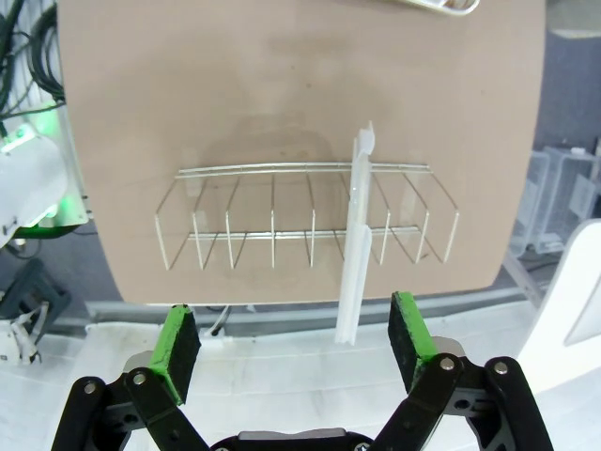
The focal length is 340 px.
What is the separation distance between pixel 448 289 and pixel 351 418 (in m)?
1.136

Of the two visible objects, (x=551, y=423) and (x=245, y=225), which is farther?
(x=551, y=423)

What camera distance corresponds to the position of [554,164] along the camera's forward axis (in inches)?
49.19

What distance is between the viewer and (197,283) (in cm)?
45.9

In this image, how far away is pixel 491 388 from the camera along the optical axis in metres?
0.083

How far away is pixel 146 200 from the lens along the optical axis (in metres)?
0.400

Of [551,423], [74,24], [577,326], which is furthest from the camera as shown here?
[551,423]

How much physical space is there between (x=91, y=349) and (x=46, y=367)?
37.3 centimetres

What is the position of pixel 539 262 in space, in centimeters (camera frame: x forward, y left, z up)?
(152.7, -126.3, -16.7)

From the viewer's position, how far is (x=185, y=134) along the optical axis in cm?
36.3

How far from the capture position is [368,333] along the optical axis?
1741 mm

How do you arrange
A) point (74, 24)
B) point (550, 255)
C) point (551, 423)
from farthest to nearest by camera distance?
point (550, 255) → point (551, 423) → point (74, 24)

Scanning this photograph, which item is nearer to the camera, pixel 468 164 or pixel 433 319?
pixel 468 164

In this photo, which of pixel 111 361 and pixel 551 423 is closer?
pixel 551 423

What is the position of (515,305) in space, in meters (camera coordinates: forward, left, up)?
(1.727, -1.251, -0.441)

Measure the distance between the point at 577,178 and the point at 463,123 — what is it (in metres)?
1.516

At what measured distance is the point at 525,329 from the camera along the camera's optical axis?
1.595 meters

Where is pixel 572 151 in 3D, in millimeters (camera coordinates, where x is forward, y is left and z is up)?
(1252, -1291, 384)

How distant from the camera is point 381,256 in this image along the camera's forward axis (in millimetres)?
438

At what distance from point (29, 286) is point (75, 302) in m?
0.318

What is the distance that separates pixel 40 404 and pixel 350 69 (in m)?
2.144

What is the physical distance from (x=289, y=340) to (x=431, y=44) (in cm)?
160.1

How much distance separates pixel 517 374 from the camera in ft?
0.273
